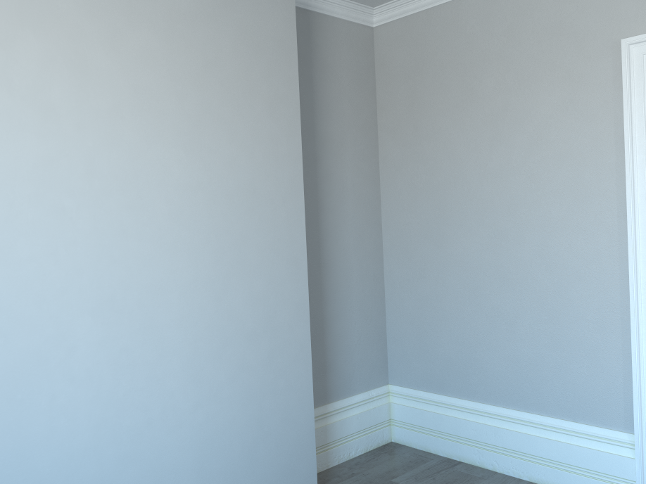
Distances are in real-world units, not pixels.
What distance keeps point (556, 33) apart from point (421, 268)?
4.93ft

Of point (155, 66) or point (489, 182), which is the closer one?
point (155, 66)

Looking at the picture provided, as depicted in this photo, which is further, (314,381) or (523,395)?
(314,381)

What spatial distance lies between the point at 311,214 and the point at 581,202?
1.44 metres

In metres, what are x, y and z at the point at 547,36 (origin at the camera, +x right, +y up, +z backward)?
(1.14, 1.04, -3.15)

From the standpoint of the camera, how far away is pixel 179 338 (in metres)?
2.68

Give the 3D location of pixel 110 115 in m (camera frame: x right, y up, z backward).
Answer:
(-0.84, 0.50, -2.47)

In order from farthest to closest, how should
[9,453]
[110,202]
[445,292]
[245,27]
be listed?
[445,292] → [245,27] → [110,202] → [9,453]

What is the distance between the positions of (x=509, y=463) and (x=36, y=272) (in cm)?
259

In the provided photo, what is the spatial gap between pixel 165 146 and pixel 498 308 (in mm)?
1977

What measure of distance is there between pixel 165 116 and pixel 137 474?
4.87 feet

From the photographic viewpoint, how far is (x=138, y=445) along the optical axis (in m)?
2.54

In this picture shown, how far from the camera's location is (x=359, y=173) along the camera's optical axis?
3882 mm

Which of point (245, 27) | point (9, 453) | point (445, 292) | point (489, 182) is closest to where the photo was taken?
point (9, 453)

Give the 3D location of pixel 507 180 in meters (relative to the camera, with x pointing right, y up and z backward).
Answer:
(0.99, 0.33, -3.36)

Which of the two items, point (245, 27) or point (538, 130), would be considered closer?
point (245, 27)

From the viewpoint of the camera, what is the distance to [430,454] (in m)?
3.75

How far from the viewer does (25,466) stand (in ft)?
7.36

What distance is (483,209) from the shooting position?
3476 mm

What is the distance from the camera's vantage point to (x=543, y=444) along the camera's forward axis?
3251 mm

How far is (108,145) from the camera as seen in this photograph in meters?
2.46

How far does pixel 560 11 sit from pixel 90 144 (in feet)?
7.63

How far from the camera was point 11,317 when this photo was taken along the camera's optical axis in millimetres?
2213
